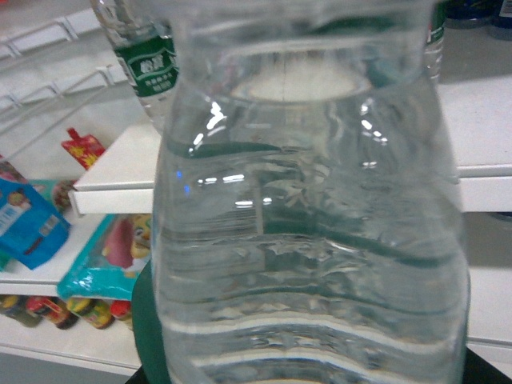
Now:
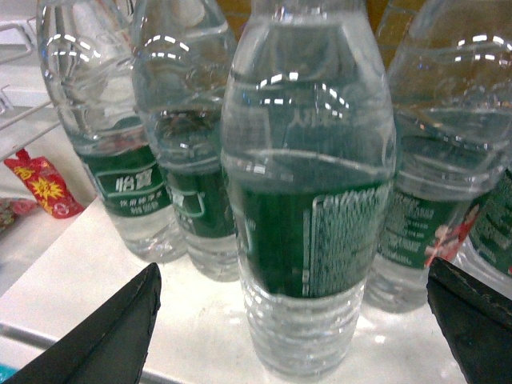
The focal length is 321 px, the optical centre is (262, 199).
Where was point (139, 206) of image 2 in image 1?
[158, 84]
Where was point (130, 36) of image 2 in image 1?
out of view
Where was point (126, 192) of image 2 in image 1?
[148, 73]
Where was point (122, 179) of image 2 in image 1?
[144, 62]
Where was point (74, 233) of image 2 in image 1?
[121, 141]
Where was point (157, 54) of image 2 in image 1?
out of view
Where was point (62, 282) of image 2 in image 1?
[118, 162]
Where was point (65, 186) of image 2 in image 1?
hidden
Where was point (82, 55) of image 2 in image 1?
out of view
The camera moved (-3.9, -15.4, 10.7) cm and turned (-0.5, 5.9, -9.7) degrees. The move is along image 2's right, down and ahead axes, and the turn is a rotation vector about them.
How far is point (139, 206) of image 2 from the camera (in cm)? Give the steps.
Match in image 1: (158, 84)
Lens distortion: small
Without the rotation = (158, 84) rotated by (0.5, -5.9, 9.7) degrees = (142, 57)
Shift in y = 57 - 206 = -149 px
Pixels from centre = 57 - 199 = -142 px
Depth = (focal length × move down - pixels from centre × move ahead) / shift = (321 × (-15.4) - (-142) × 10.7) / (-149) = (-4943.4 - (-1519.4)) / (-149) = -3424 / (-149) = 23.0 cm
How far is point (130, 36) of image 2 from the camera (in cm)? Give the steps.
Match in image 1: out of view, so can't triangulate
Depth by eye ≈ 16.0 cm
